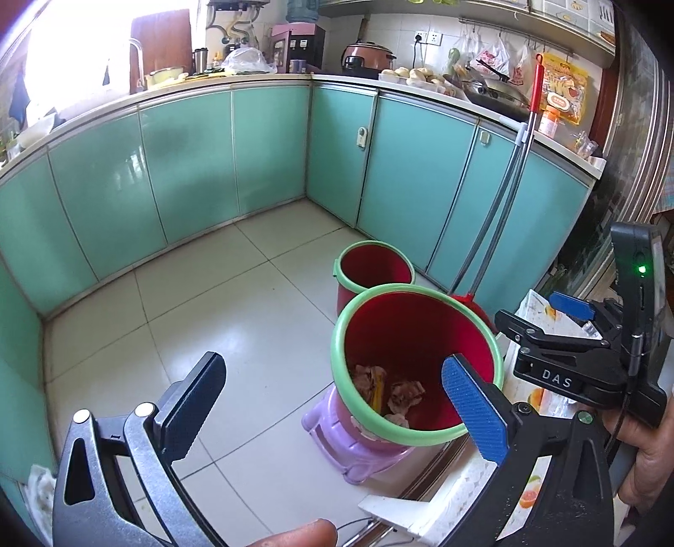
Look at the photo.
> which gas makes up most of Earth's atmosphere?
nitrogen
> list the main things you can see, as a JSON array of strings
["teal cabinets", "countertop", "large red bin with green rim", "smaller red bin with green rim", "purple stool", "black grippers", "long-handled tools", "wok", "rice cooker", "faucet", "wall outlet", "floor tiles", "hand"]
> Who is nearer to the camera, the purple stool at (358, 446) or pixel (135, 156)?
The purple stool at (358, 446) is closer to the camera.
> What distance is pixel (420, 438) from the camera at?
0.233m.
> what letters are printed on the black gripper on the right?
It has "DAS" printed on it in white.
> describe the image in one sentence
A wide-angle view of a kitchen with teal cabinets and a tiled floor, where black gripper devices are held near a red bin with a green rim that sits on a purple stool.
